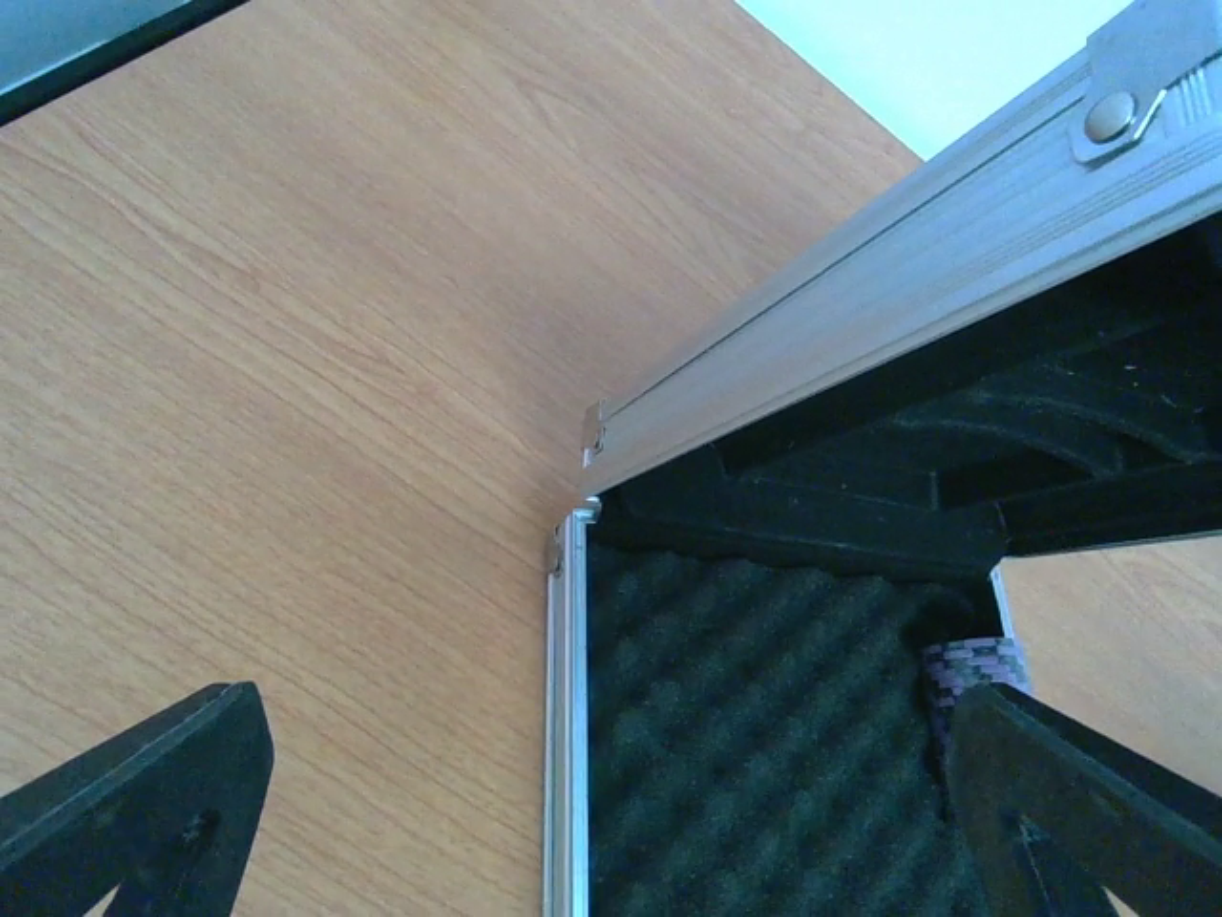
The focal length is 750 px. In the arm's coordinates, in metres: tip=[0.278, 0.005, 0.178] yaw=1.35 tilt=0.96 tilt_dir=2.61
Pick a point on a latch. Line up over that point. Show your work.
Latch: at (1159, 39)
Where the gripper would land: (390, 788)
Error right in the picture ≈ 0.046 m
Error up in the picture ≈ 0.078 m
Picture right, in the arm's axes = (cos(yaw), sin(yaw)) = (cos(1.35), sin(1.35)) = (0.219, 0.976)
Picture up, in the arm's axes = (-sin(yaw), cos(yaw)) = (-0.976, 0.219)
Move = error right × picture right + error up × picture up = 0.046 × (0.219, 0.976) + 0.078 × (-0.976, 0.219) = (-0.066, 0.062) m
Target = tip + move = (0.278, 0.005) + (-0.066, 0.062) = (0.212, 0.067) m
Distance to move = √((-0.066)² + 0.062²) = 0.091 m
Already lined up (within 0.02 m)? 0.091 ≥ 0.02, so no
